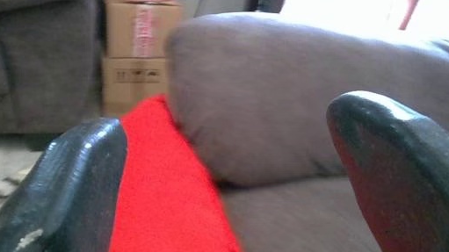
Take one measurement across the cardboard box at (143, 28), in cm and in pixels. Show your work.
Physical size ~ 16.7 cm
Opposite edges: (143, 3), (143, 57)
Apparent size = 57 - 3 = 54 px
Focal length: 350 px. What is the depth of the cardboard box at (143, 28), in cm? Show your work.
Distance = focal length * physical size / apparent size = 350 * 16.7 / 54 = 108.2 cm
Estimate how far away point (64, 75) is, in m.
0.941
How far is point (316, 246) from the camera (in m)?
0.347
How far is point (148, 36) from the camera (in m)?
1.130
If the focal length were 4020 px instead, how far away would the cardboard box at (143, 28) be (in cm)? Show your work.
Distance = focal length * physical size / apparent size = 4020 * 16.7 / 54 = 1243.2 cm
